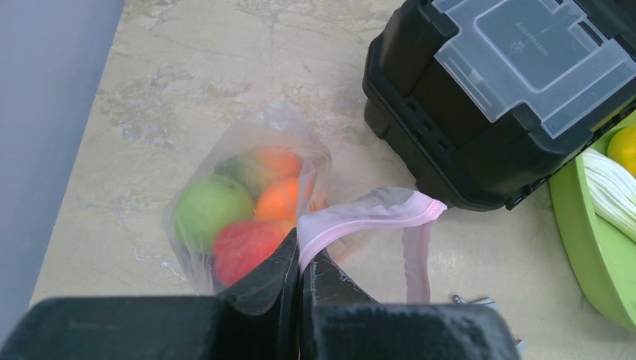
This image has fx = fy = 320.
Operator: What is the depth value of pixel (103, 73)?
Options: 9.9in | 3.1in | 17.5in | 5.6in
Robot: 17.5in
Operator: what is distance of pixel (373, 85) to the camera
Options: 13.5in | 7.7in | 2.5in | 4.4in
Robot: 13.5in
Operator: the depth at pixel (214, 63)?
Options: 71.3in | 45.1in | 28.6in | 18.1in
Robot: 18.1in
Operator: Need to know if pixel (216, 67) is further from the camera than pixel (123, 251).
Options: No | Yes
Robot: Yes
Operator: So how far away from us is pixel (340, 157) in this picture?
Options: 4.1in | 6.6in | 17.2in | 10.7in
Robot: 17.2in
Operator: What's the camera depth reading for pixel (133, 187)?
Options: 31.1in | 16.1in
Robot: 16.1in
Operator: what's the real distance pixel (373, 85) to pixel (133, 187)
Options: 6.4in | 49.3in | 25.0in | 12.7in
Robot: 12.7in
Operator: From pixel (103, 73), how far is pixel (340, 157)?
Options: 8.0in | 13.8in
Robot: 13.8in
